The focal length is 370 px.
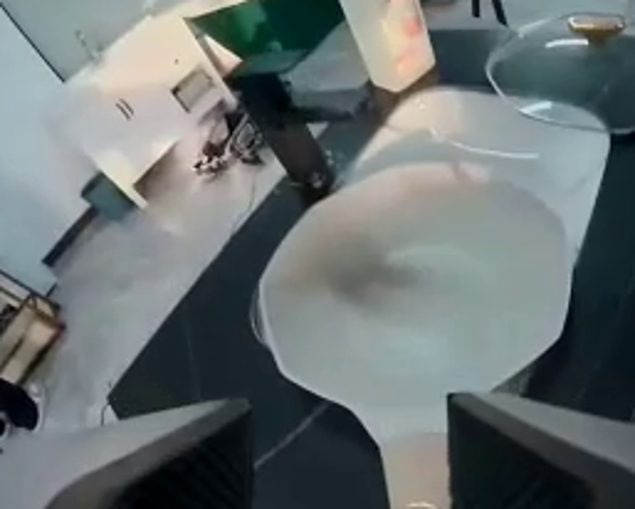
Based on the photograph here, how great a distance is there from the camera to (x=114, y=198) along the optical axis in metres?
2.20

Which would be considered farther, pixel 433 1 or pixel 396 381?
pixel 433 1

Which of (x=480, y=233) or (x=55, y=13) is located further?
(x=55, y=13)

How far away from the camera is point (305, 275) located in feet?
1.37

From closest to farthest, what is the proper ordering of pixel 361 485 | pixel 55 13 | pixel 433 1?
pixel 361 485 < pixel 433 1 < pixel 55 13

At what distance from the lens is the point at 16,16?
5.419ft

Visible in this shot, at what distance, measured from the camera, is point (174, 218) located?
2028 millimetres

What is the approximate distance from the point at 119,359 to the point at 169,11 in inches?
93.77

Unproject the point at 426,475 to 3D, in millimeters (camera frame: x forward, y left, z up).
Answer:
(229, -71, -151)

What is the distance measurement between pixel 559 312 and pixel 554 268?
0.04 meters

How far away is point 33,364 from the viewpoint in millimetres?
1811

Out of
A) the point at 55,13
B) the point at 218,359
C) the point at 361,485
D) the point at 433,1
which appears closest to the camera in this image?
the point at 361,485

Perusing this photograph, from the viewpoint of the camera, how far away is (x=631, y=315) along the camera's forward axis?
247 mm

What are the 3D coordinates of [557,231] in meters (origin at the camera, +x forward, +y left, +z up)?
(0.296, -0.215, 0.017)

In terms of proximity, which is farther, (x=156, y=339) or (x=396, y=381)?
(x=156, y=339)

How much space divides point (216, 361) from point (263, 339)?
0.207 feet

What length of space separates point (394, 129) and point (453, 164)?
0.12 m

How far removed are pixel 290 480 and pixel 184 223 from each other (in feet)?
6.01

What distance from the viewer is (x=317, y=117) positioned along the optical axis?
1.265 feet

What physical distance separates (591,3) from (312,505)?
2.59 meters

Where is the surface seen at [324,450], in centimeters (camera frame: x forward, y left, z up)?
(31.1, -0.5, -17.3)

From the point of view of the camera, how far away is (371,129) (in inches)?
20.08

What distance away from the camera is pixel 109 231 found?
89.45 inches
